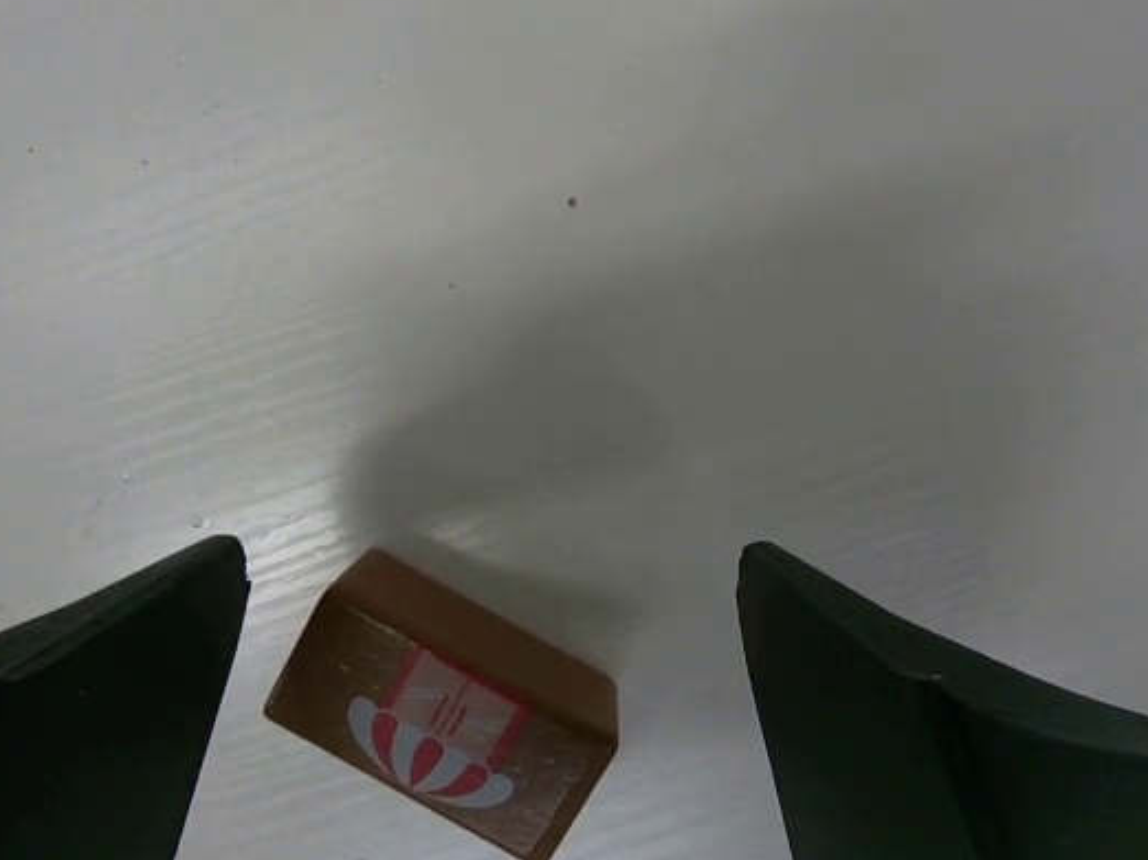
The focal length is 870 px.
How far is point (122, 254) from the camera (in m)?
0.181
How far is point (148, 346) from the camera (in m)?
0.183
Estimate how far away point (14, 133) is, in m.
0.180
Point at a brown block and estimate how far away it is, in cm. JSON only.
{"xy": [440, 704], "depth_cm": 15.5}
